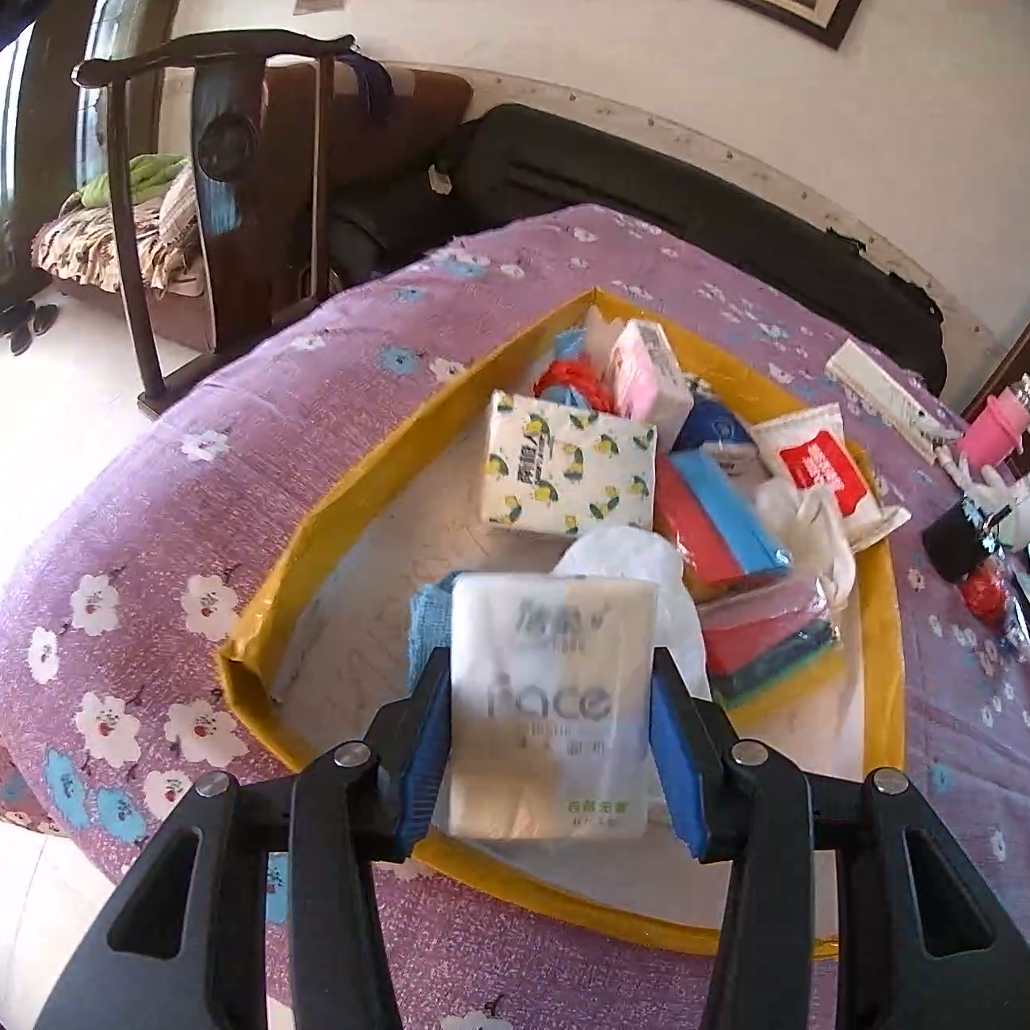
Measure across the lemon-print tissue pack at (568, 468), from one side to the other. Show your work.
Physical size ≈ 5.3 cm
Opposite edges: (564, 536), (573, 406)
Apparent size = sqrt((573 - 564)^2 + (536 - 406)^2) = 130 px
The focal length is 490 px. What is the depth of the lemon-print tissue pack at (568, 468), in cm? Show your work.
Depth = focal length * physical size / apparent size = 490 * 5.3 / 130 = 20.0 cm
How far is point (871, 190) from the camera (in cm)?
111.1
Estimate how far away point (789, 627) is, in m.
0.19
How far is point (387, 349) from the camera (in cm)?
24.6
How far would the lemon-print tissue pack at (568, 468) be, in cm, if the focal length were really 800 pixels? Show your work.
Depth = focal length * physical size / apparent size = 800 * 5.3 / 130 = 32.6 cm
